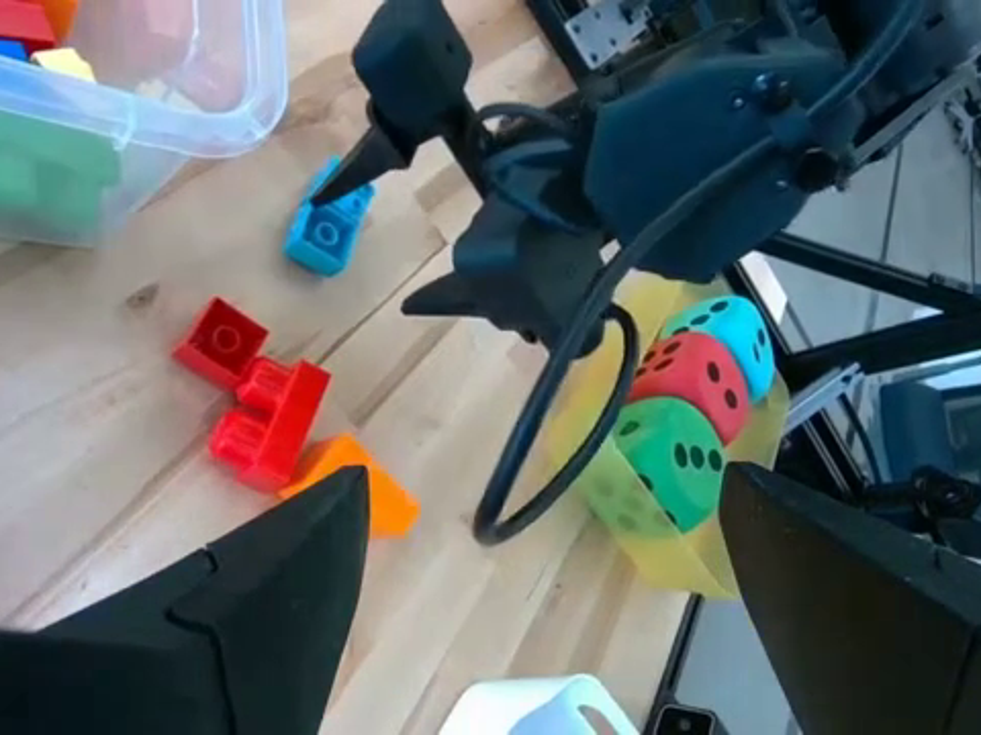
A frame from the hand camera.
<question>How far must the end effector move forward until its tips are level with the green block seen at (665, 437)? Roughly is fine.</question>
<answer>33 centimeters.</answer>
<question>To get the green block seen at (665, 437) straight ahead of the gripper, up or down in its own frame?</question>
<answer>Down.</answer>
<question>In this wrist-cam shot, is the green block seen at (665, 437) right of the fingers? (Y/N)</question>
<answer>Y.</answer>
